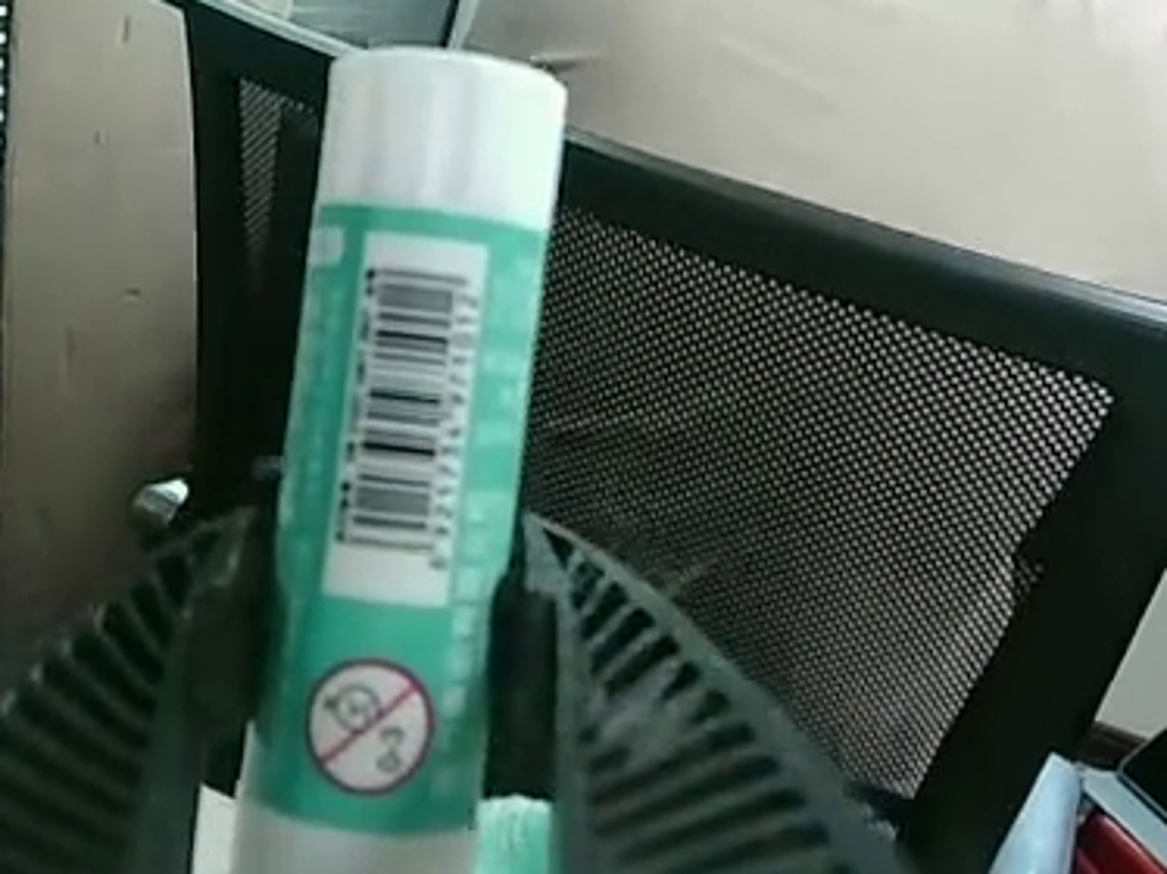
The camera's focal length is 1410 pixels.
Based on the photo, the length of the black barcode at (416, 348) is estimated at 25 mm.
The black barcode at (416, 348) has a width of 10 mm.
